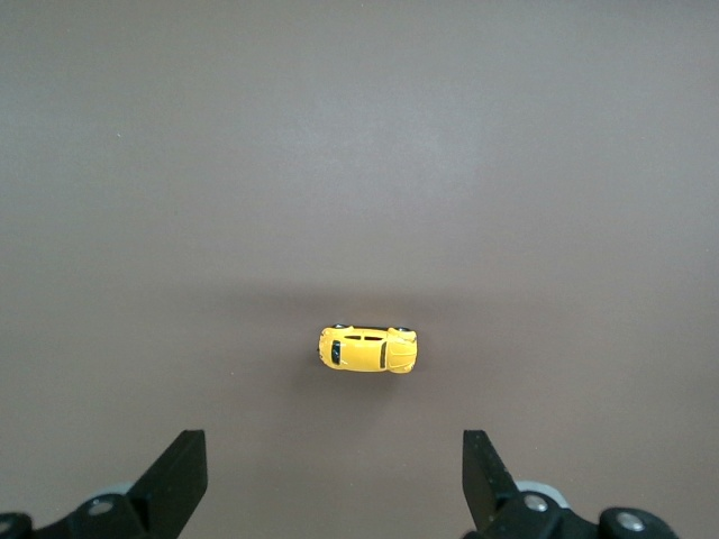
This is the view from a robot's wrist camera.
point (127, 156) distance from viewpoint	45.8 cm.
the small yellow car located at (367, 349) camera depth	44.7 cm.
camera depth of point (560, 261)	46.9 cm.
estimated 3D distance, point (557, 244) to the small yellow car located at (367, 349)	23.3 cm.
